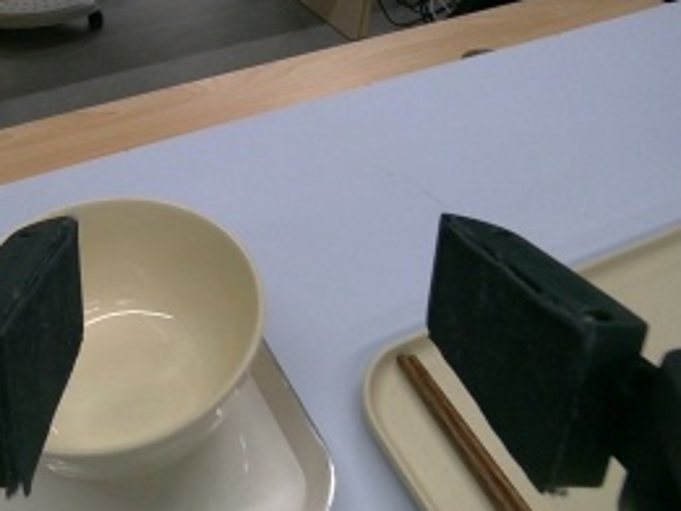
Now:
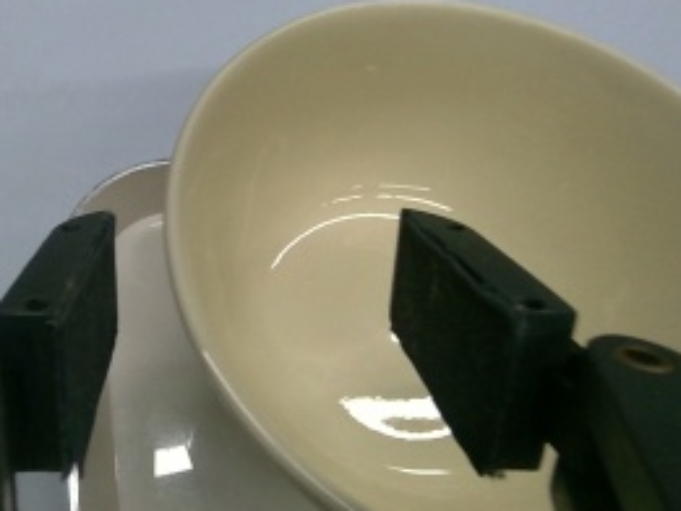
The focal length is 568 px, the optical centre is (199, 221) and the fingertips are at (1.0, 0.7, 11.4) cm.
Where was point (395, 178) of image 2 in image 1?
[118, 291]
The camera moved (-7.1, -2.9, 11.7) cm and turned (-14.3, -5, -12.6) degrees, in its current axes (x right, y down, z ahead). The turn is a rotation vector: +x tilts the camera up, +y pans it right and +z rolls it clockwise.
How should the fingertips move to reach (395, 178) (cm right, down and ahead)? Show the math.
Match in image 1: (118, 291)
Lens distortion: small
With the camera's turn undone = (118, 291) rotated by (14.3, 5, 12.6) degrees = (170, 136)
Parallax in x = 170 - 395 = -225 px
Pixels from centre = 170 - 199 = -29 px
Depth = (focal length * move right - pixels from centre * move ahead) / parallax = (568 * (-7.1) - (-29) * 11.7) / (-225) = (-4032.8 - (-339.3)) / (-225) = -3693.5 / (-225) = 16.4 cm
Right of the camera = (x - centre x) * depth / focal length = (395 - 199) * 16.4 / 568 = 5.7 cm
Down from the camera = (y - centre y) * depth / focal length = (178 - 221) * 16.4 / 568 = -1.2 cm
Offset = (right, down, depth) - fingertips = (5.7, -1.2, 16.4) - (1.0, 0.7, 11.4) = (4.7, -1.9, 5.0) cm
If I closed now, would that point be between the fingertips? no
